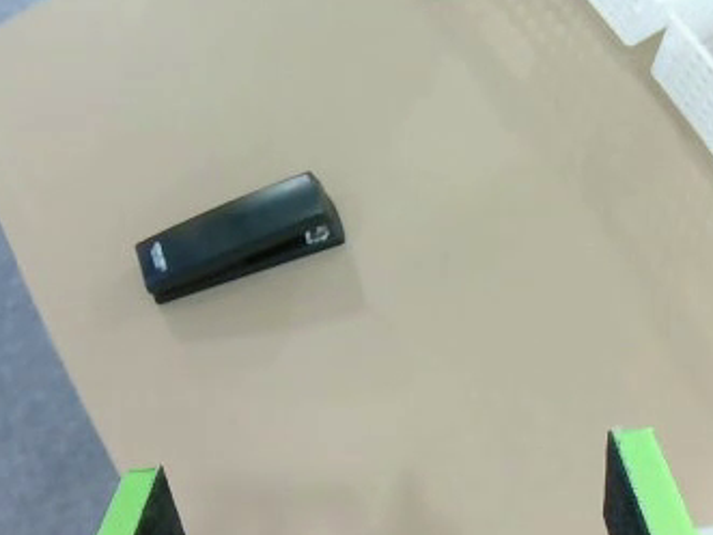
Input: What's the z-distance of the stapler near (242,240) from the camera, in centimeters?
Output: Looks like 43 cm.
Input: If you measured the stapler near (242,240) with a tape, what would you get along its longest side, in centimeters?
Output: around 11 cm
